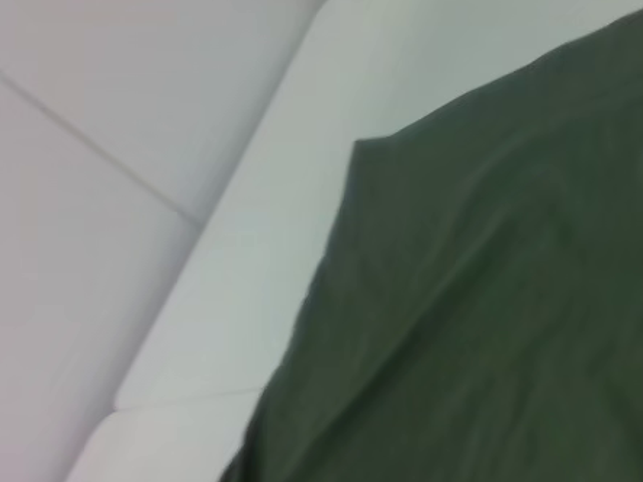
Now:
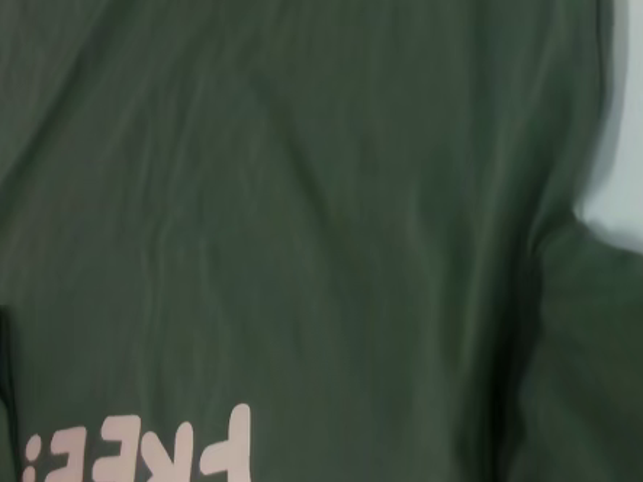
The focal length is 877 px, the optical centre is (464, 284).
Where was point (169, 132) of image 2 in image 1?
[506, 416]
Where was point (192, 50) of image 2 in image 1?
[539, 337]
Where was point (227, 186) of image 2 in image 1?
out of view
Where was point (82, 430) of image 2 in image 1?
out of view
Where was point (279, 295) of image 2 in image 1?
out of view
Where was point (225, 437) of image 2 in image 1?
out of view
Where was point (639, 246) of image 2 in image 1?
out of view
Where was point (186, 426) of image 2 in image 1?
out of view
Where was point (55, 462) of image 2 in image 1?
out of view
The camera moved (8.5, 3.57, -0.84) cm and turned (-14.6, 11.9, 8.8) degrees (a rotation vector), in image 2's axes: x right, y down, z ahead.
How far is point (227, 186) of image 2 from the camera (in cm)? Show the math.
In image 1: out of view, so can't triangulate
Depth by eye ~ 43.9 cm
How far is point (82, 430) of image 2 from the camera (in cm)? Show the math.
In image 1: out of view, so can't triangulate
Depth by eye ~ 44.8 cm
